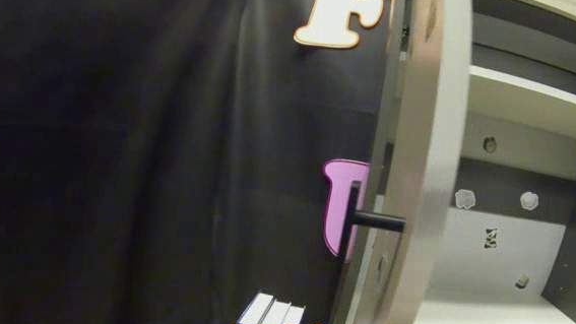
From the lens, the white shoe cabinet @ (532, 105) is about 39.5 cm away.
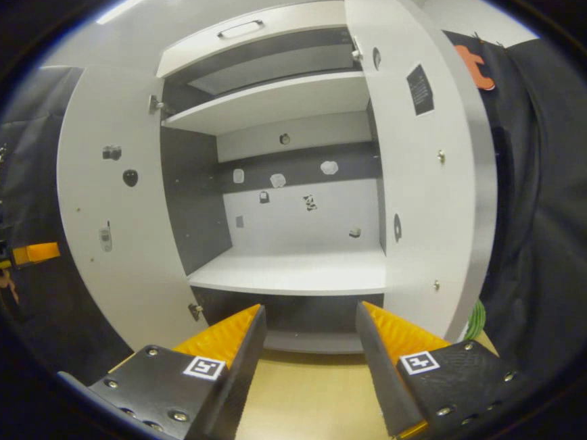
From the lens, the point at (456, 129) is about 7.9 cm away.
